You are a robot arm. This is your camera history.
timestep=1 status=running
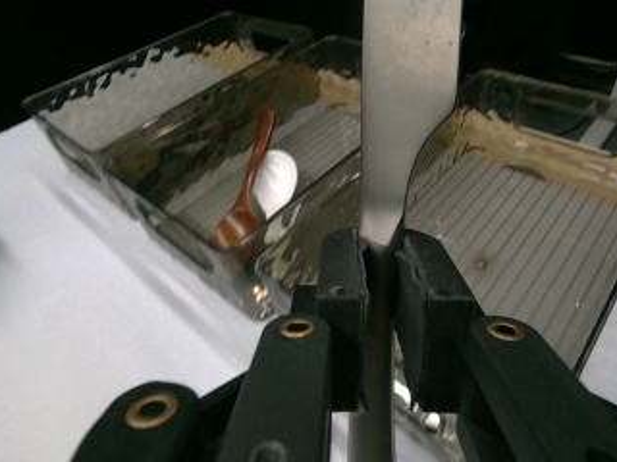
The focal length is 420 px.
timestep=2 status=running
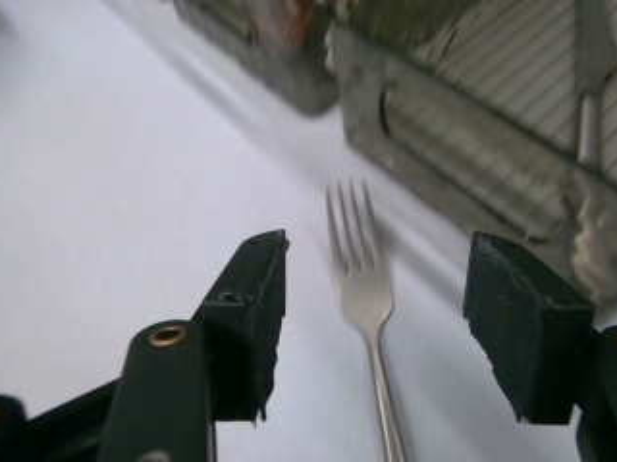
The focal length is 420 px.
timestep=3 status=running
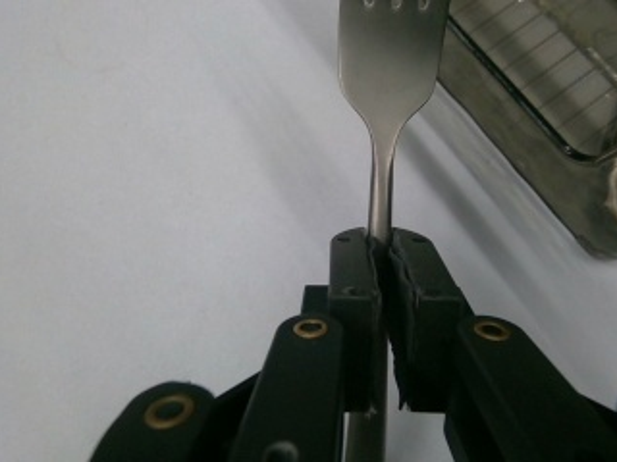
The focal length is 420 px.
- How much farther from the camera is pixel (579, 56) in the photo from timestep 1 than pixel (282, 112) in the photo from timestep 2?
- 147.7 cm
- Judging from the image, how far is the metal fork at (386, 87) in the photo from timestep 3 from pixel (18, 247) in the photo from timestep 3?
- 14.6 cm
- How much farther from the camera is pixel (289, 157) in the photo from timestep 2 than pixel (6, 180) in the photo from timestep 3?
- 5.5 cm
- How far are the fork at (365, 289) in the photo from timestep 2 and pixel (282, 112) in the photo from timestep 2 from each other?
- 11.7 cm
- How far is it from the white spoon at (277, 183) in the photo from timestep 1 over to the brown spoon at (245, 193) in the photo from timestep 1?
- 3.1 cm
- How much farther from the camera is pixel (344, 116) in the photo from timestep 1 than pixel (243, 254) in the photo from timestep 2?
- 36.9 cm
